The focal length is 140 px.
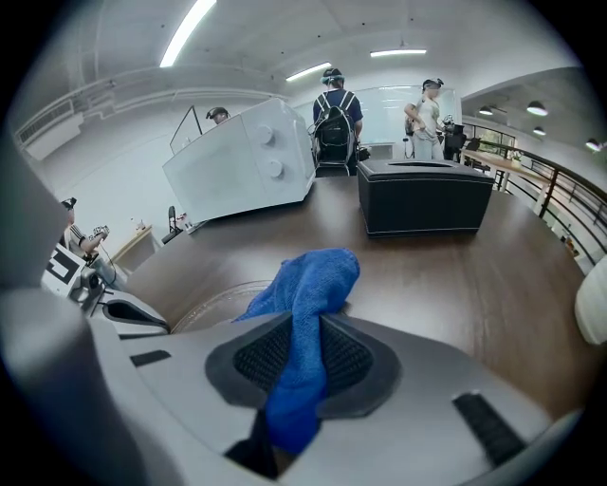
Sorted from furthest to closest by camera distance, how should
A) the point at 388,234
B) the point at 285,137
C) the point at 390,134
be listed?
1. the point at 390,134
2. the point at 285,137
3. the point at 388,234

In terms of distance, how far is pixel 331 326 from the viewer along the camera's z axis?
3.35 inches

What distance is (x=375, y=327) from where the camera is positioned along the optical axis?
0.07m

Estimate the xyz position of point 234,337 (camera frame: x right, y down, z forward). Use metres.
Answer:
(-0.036, 0.049, 0.061)

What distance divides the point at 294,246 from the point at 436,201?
0.23 meters

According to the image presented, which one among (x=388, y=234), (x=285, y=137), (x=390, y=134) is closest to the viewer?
(x=388, y=234)

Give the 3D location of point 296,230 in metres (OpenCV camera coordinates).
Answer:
(-0.018, -0.024, 0.281)

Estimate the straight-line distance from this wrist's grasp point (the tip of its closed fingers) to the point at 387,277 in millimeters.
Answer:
112

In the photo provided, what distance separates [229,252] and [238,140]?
10.24 inches

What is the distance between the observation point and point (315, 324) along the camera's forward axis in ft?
0.32

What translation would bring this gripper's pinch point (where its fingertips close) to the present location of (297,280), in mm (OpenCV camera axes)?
(0, -19, 17)

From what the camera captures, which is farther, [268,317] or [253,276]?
[253,276]

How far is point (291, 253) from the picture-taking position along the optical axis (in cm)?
22.4

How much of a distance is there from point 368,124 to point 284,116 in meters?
4.59

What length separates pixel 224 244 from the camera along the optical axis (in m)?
0.31

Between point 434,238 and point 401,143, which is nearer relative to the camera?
point 434,238

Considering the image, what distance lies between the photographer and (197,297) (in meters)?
0.19

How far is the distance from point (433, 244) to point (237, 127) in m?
0.44

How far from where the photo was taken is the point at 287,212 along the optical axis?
0.36m

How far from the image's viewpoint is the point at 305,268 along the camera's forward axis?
125mm

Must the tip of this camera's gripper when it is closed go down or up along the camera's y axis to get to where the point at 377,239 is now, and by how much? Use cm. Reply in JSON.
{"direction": "up", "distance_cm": 5.7}

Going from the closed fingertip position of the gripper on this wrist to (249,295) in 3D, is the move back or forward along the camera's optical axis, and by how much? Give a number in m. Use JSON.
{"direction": "forward", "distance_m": 0.059}

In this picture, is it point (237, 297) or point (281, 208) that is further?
point (281, 208)

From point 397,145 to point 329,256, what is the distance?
484.0cm

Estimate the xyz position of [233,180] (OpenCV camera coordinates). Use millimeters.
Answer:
(-192, -165, 344)

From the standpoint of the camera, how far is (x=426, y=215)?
16.6 centimetres

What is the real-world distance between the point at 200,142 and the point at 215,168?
0.08 m
